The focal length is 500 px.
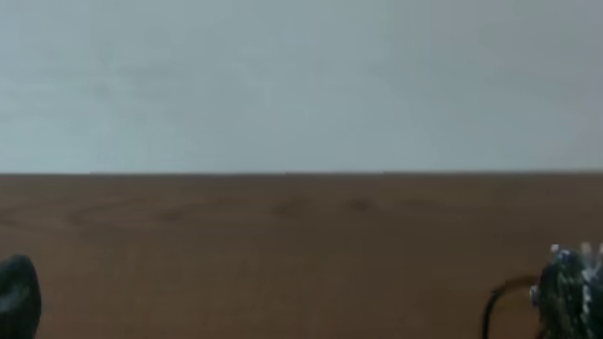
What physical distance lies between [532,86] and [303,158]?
0.305 metres

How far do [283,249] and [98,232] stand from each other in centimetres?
20.5

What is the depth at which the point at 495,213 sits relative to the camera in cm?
59.2

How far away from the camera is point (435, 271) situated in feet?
1.633

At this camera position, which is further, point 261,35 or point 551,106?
point 551,106

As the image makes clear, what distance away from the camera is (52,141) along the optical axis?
0.636m

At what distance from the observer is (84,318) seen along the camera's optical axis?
0.431 meters

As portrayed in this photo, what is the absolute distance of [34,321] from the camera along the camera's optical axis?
92 mm

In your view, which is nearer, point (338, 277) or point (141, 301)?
point (141, 301)

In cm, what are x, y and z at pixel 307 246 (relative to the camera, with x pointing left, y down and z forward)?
(-0.6, 8.0, 53.0)

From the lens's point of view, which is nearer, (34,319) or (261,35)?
(34,319)

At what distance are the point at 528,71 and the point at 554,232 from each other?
0.203m

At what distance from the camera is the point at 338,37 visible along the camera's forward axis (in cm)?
59.3

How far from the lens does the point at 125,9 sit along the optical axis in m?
0.568

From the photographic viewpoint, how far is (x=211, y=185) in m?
0.642

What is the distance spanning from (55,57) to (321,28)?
329mm

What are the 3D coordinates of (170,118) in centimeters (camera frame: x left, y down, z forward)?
(16.9, -6.6, 62.9)
